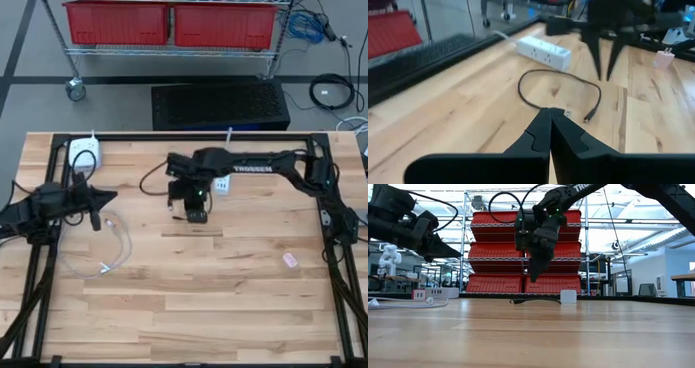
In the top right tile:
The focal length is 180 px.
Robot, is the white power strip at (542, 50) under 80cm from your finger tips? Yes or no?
yes
